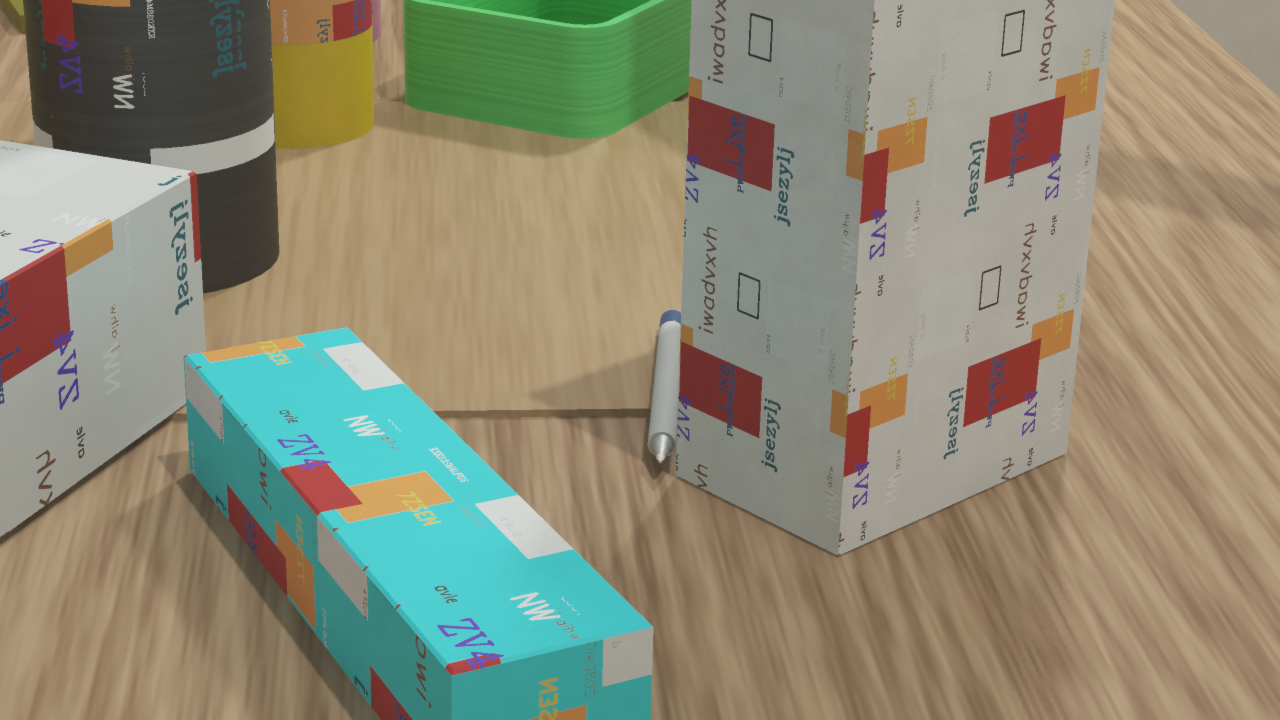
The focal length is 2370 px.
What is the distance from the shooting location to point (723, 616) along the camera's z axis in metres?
0.576

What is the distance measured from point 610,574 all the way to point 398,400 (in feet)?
0.229

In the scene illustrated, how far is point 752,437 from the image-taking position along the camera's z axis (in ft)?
2.026

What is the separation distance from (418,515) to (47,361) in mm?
121

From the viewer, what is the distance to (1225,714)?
1.775ft

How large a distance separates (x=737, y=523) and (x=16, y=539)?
18.5 centimetres

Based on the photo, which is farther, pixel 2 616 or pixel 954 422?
pixel 954 422

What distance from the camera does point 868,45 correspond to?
21.72 inches

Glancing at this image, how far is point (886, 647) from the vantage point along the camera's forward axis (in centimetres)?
56.5

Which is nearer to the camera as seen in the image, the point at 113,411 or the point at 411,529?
the point at 411,529

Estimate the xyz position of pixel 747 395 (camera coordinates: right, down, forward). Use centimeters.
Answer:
(2.8, 0.9, 61.5)

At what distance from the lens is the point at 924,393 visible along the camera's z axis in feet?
1.996

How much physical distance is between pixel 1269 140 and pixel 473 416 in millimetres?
401

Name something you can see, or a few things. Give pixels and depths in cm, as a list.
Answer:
- box [406, 542]: 53.3 cm

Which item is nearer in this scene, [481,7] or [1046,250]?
[1046,250]

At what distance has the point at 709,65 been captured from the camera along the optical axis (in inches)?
23.36

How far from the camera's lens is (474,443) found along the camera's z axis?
26.05 inches

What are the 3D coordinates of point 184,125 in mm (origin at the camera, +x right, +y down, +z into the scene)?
(-140, -72, 728)
